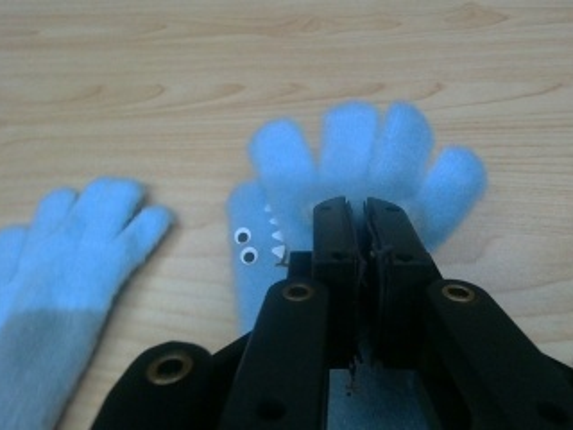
Q1. Report the depth value at point <446, 264>.
A1. 0.163 m.

Q2. From this vantage point, how far off is point <323, 294>?
A2. 0.071 m.

Q3. how much farther is point <248, 126> compared to point <523, 215>
A3. 0.052 m.

Q4. How far from the camera would you say point <332, 52> is?
A4. 0.241 m.

Q5. Point <505, 219> or point <196, 162>, which one's closer?
A5. Point <505, 219>.

